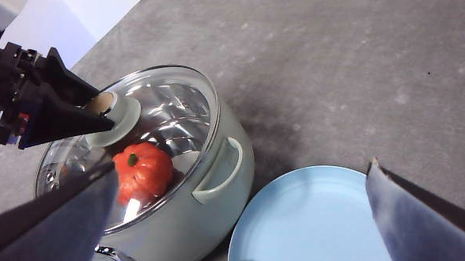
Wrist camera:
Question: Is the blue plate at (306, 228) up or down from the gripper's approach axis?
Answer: Down.

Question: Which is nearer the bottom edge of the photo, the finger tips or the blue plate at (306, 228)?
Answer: The blue plate at (306, 228).

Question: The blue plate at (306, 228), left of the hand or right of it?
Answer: Right.

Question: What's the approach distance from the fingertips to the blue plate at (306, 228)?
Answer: 210 mm.

